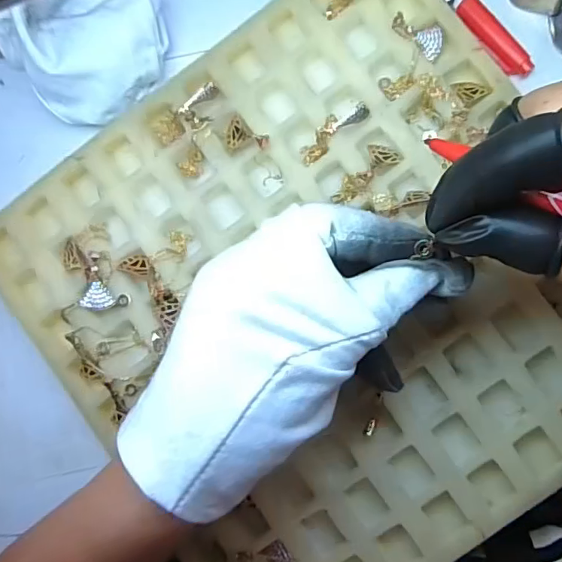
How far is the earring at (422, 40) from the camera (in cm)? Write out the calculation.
Opposite edges: (397, 12), (442, 53)
Real size ≈ 2.8 cm
Size in pixels = √((442 - 397)² + (53 - 12)²) = 61 px
Focal length ≈ 510 px
Depth = focal length × real size / size in pixels = 510 × 2.8 / 61 = 23.4 cm
